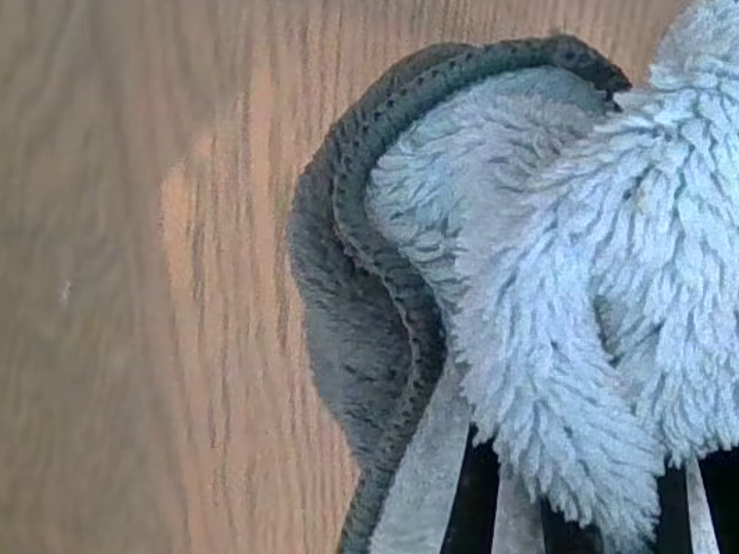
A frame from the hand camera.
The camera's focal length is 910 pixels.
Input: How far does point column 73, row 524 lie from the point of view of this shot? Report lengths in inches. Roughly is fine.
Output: 22
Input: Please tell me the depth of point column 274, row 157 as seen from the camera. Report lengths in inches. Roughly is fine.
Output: 16
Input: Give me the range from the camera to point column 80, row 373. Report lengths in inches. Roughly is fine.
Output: 19
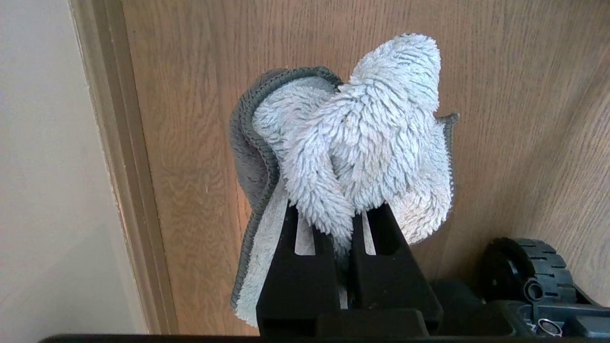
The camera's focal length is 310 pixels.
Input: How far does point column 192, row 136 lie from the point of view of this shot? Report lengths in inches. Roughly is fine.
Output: 18
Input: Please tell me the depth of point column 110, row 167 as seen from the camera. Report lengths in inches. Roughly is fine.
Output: 16
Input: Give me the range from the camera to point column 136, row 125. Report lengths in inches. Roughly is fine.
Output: 17
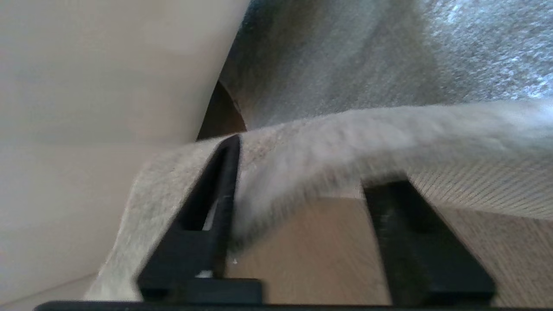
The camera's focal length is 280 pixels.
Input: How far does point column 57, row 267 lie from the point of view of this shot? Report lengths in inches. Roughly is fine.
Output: 18
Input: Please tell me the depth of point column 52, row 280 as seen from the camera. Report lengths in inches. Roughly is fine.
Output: 20
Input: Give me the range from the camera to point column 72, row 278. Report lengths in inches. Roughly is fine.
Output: 21
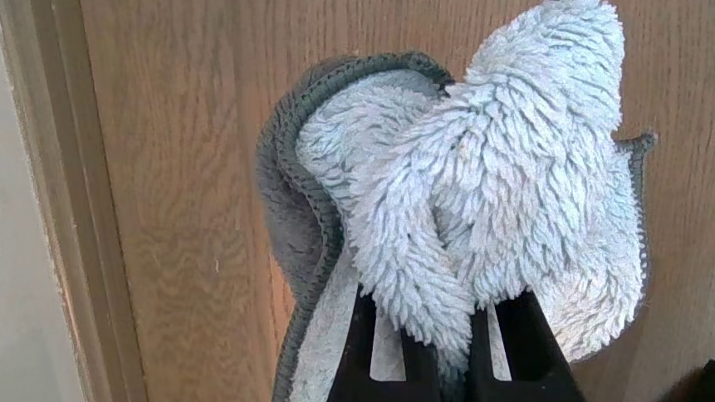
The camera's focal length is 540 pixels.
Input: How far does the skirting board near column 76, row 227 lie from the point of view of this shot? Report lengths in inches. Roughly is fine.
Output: 17
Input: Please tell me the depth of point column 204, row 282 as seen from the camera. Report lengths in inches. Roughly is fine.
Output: 20
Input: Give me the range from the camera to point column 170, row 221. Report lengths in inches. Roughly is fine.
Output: 19
